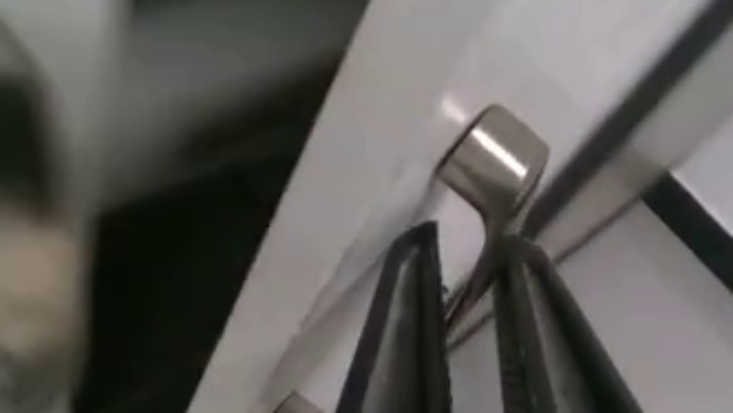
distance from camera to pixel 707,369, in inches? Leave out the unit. 42.1
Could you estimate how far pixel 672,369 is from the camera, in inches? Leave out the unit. 41.5
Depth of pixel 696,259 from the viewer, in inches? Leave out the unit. 47.0
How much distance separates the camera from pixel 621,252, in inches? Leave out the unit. 45.7
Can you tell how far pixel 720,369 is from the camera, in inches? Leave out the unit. 42.3
